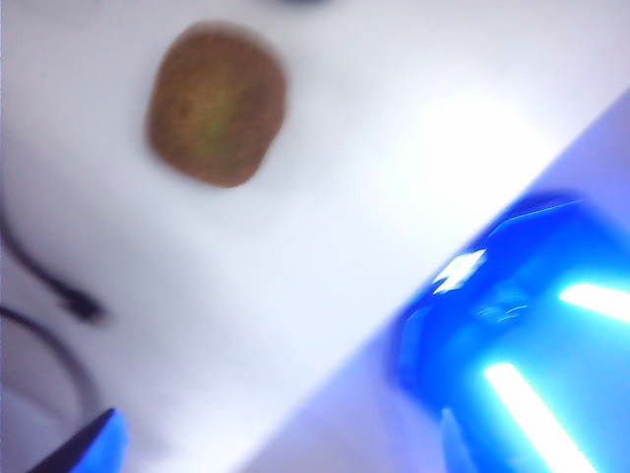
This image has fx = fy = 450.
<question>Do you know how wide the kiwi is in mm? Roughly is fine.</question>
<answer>57</answer>
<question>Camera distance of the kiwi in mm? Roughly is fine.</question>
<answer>181</answer>
